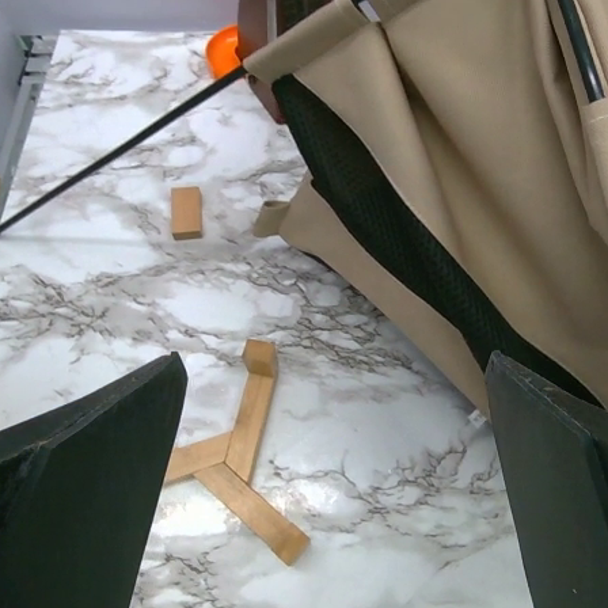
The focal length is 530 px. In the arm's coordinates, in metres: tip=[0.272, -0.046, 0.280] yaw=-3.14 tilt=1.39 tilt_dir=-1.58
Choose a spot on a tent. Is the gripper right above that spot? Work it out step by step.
Tent: at (504, 133)
Going straight down, the gripper lands at: (325, 511)
Offset right in the image ~ 0.082 m
Offset up in the image ~ 0.146 m
Image right, in the arm's axes = (cos(yaw), sin(yaw)) = (cos(-3.14), sin(-3.14)) = (-1.000, -0.002)
Image up, in the arm's axes = (-sin(yaw), cos(yaw)) = (0.002, -1.000)
Move = offset right * image right + offset up * image up = 0.082 * (-1.000, -0.002) + 0.146 * (0.002, -1.000) = (-0.082, -0.146) m
Goal = tip + move = (0.272, -0.046) + (-0.082, -0.146) = (0.190, -0.192) m
Distance to move = sqrt((-0.082)**2 + (-0.146)**2) = 0.167 m
Lined up (within 0.02 m)? 0.167 >= 0.02, so no
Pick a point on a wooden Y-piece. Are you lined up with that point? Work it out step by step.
Wooden Y-piece: at (239, 445)
Going straight down, the gripper lands at: (325, 511)
Offset right in the image ~ -0.063 m
Offset up in the image ~ 0.042 m
Image right, in the arm's axes = (cos(yaw), sin(yaw)) = (cos(-3.14), sin(-3.14)) = (-1.000, -0.002)
Image up, in the arm's axes = (-sin(yaw), cos(yaw)) = (0.002, -1.000)
Move = offset right * image right + offset up * image up = -0.063 * (-1.000, -0.002) + 0.042 * (0.002, -1.000) = (0.063, -0.042) m
Goal = tip + move = (0.272, -0.046) + (0.063, -0.042) = (0.335, -0.088) m
Distance to move = sqrt(0.063**2 + (-0.042)**2) = 0.076 m
Lined up (within 0.02 m)? 0.076 >= 0.02, so no
